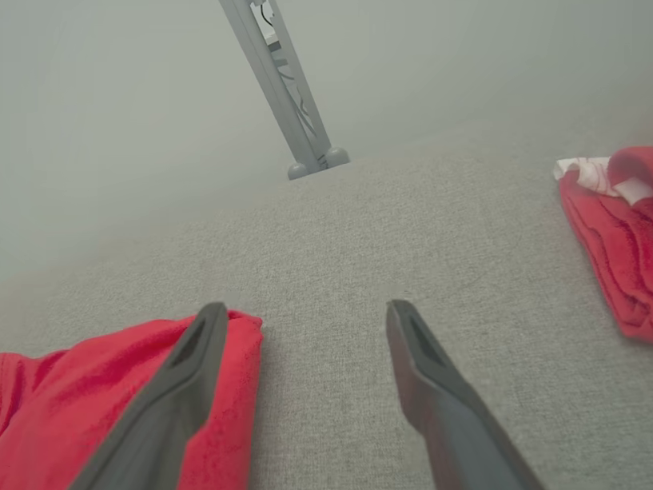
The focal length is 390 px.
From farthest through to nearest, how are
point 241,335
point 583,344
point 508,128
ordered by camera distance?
1. point 508,128
2. point 241,335
3. point 583,344

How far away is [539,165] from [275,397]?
0.780 feet

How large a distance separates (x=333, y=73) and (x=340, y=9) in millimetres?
88

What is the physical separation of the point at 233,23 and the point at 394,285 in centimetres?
50.1

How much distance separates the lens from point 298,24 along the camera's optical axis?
1.865 feet

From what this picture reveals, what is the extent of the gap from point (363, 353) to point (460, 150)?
21.3 centimetres

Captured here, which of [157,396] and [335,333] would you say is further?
[335,333]

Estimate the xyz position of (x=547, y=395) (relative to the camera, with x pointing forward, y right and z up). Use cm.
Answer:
(17.0, 9.3, -6.4)

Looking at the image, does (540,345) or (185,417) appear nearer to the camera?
(185,417)

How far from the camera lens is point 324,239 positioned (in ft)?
1.01

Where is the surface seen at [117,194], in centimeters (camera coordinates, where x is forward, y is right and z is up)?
(73.8, -40.8, 9.8)

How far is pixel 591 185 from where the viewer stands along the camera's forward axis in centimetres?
23.5

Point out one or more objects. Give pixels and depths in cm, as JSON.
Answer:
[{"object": "garment", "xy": [71, 415], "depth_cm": 19.0}]

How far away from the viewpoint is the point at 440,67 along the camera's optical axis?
600mm

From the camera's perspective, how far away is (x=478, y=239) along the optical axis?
0.25 m

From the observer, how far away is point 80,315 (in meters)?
0.37

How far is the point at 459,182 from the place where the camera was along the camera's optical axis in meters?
0.30

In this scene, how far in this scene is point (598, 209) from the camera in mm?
226
